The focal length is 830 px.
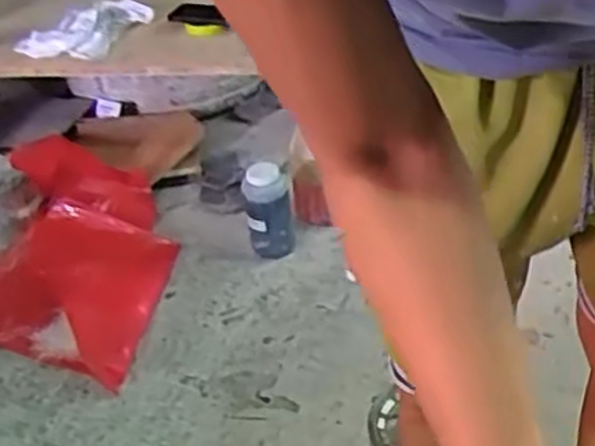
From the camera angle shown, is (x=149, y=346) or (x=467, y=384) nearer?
(x=467, y=384)

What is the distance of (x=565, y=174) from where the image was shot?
62.9 centimetres

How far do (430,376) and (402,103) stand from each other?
0.13 m

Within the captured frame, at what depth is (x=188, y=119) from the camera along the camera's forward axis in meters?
2.18

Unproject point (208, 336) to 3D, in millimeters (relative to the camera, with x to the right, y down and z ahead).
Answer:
(-160, 206, 1499)

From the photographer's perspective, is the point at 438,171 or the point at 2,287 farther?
the point at 2,287

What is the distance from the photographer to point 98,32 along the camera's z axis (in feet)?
5.71

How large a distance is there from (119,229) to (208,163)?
1.133ft

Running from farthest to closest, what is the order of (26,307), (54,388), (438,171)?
(26,307) > (54,388) > (438,171)

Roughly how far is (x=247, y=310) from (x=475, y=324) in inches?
46.45

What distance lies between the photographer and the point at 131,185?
1.93m

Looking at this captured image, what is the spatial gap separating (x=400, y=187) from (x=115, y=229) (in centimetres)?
143.1

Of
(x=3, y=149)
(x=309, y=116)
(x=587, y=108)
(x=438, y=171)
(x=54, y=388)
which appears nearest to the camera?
(x=309, y=116)

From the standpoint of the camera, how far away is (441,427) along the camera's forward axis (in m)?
0.39

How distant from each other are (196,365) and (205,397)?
2.95 inches

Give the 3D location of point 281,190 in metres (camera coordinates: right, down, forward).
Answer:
(-0.031, -0.064, 1.662)

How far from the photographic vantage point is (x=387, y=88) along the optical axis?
0.39 meters

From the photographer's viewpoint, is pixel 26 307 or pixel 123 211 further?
pixel 123 211

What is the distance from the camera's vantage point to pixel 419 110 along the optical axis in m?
0.41

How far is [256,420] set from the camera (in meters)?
1.32

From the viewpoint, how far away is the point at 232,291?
162.0 centimetres

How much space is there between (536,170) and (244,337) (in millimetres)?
936

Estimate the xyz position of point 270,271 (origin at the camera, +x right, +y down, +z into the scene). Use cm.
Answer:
(-5.3, 9.8, 165.9)
